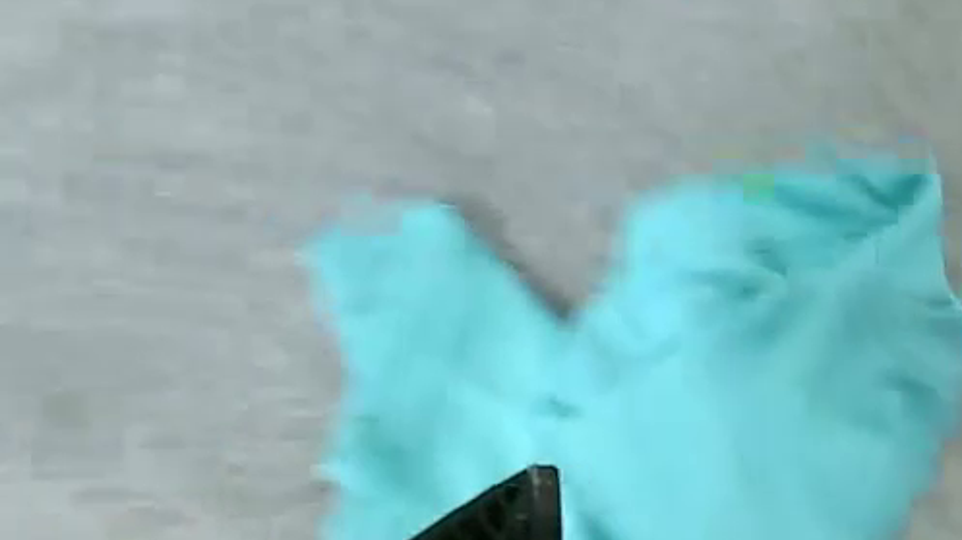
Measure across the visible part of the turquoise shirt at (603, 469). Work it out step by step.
True size ~ 20.0 cm
Edges: (334, 484), (941, 452)
Size in the image = sqrt((941 - 334)**2 + (484 - 452)**2) = 608 px
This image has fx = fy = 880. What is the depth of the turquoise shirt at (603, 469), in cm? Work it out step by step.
Depth = focal length * true size / size in the image = 880 * 20.0 / 608 = 28.9 cm
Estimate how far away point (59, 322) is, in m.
0.270
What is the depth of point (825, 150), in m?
0.299
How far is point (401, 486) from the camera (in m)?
0.278
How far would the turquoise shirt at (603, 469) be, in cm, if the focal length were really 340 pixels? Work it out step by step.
Depth = focal length * true size / size in the image = 340 * 20.0 / 608 = 11.2 cm
